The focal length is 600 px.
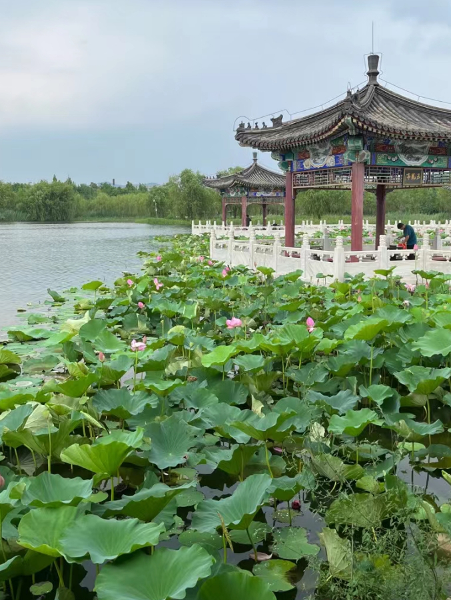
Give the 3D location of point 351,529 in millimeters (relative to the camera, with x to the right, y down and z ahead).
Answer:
(554, 1004, 2666)

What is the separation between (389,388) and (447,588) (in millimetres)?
1399

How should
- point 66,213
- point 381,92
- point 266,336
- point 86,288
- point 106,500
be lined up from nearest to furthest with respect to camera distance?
point 106,500 < point 266,336 < point 86,288 < point 381,92 < point 66,213

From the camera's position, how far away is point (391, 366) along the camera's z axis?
446cm

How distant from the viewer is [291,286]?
25.1 ft

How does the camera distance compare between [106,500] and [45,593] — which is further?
[106,500]

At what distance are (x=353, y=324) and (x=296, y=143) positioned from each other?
24.6 feet

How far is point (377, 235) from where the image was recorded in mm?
14314

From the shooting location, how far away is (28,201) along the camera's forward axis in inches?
2276

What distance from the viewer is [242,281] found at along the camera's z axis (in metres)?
9.67

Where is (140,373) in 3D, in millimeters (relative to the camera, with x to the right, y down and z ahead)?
(-798, 693, 5798)

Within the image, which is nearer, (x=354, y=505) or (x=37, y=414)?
(x=354, y=505)

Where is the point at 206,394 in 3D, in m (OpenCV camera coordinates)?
(-0.11, 0.59, 3.83)

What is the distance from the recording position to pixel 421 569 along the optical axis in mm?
2065

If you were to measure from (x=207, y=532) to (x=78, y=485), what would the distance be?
532 mm

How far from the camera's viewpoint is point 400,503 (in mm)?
2609

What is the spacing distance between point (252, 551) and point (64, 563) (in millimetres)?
824

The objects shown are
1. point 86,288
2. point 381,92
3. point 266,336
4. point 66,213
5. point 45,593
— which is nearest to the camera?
point 45,593

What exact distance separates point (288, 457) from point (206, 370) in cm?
88

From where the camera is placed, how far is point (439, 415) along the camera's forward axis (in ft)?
14.5

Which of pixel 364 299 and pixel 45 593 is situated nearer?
pixel 45 593

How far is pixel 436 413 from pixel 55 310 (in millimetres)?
6669

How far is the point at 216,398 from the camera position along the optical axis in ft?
12.3
